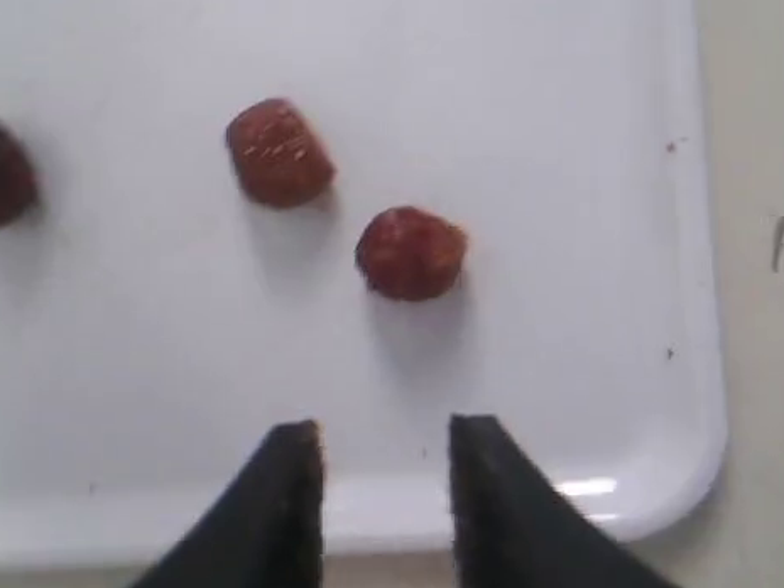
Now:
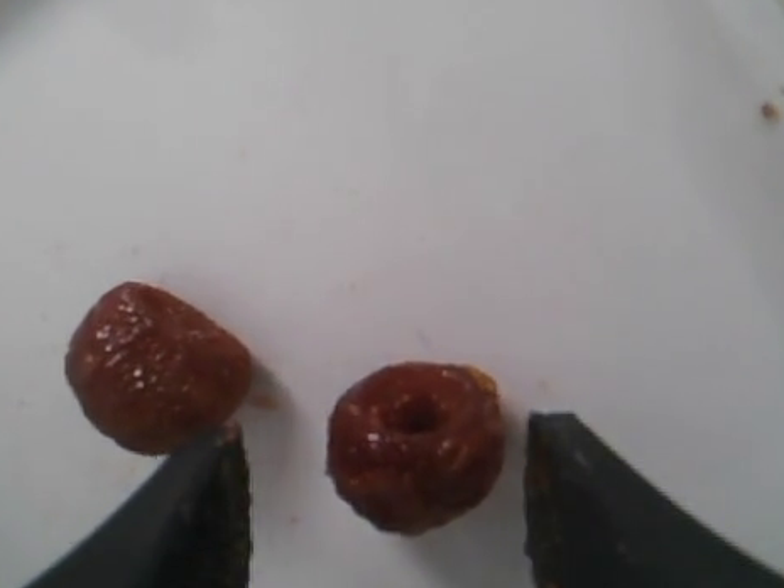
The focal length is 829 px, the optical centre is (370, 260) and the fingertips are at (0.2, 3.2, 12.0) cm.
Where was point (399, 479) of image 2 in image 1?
[400, 272]
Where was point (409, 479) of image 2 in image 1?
[405, 273]
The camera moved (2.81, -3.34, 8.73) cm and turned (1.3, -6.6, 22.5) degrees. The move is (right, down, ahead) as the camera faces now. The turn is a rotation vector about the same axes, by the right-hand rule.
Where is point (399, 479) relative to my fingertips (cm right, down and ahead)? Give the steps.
Same point in image 1: (400, 272)
Lens distortion: small
With the camera's turn undone = (400, 272) rotated by (-1.3, 6.6, -22.5) degrees = (500, 259)
Shift in y = 259 - 479 = -220 px
Pixels from centre = 259 - 260 = -1 px
Depth = (focal length × move down - pixels from centre × move ahead) / shift = (829 × (-3.34) - (-1) × 8.73) / (-220) = (-2768.86 - (-8.73)) / (-220) = -2760.13 / (-220) = 12.5 cm
Right of the camera = (x - centre x) × depth / focal length = (399 - 370) × 12.5 / 829 = 0.4 cm
Down from the camera = (y - centre y) × depth / focal length = (479 - 260) × 12.5 / 829 = 3.3 cm
Offset = (right, down, depth) - fingertips = (0.4, 3.3, 12.5) - (0.2, 3.2, 12.0) = (0.2, 0.1, 0.5) cm
Between the fingers? yes
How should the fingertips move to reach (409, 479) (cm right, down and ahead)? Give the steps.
Same point in image 1: (405, 273)
Lens distortion: small
With the camera's turn undone = (405, 273) rotated by (-1.3, 6.6, -22.5) degrees = (505, 258)
Shift in y = 258 - 479 = -221 px
Pixels from centre = 258 - 260 = -2 px
Depth = (focal length × move down - pixels from centre × move ahead) / shift = (829 × (-3.34) - (-2) × 8.73) / (-221) = (-2768.86 - (-17.46)) / (-221) = -2751.4 / (-221) = 12.4 cm
Right of the camera = (x - centre x) × depth / focal length = (409 - 370) × 12.4 / 829 = 0.6 cm
Down from the camera = (y - centre y) × depth / focal length = (479 - 260) × 12.4 / 829 = 3.3 cm
Offset = (right, down, depth) - fingertips = (0.6, 3.3, 12.4) - (0.2, 3.2, 12.0) = (0.4, 0.1, 0.4) cm
Between the fingers? yes
